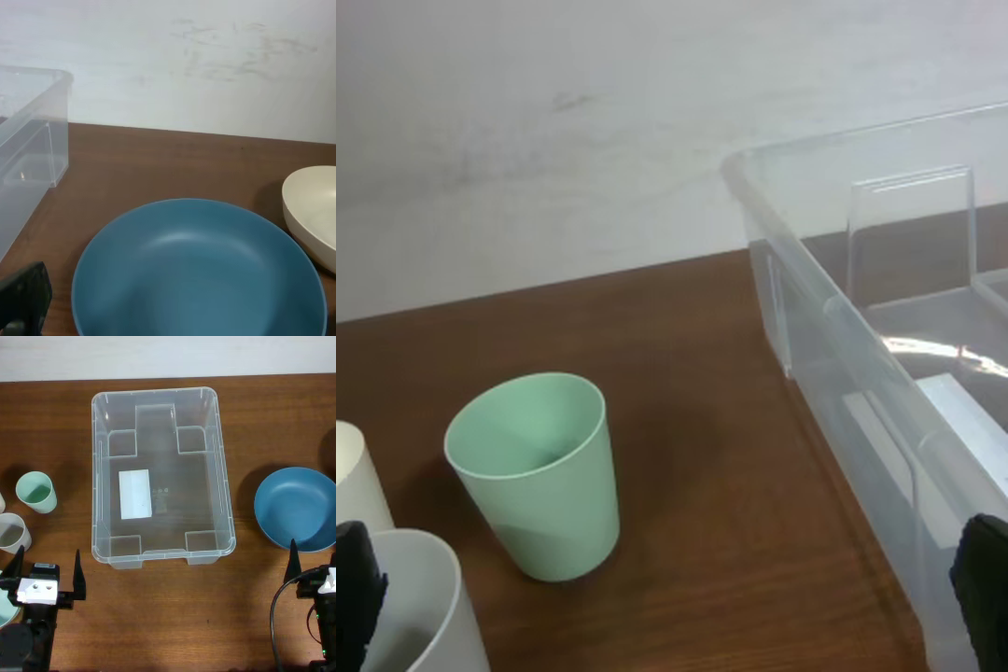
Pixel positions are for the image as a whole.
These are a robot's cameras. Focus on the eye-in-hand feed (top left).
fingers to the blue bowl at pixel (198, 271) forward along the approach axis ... 6.4 in.
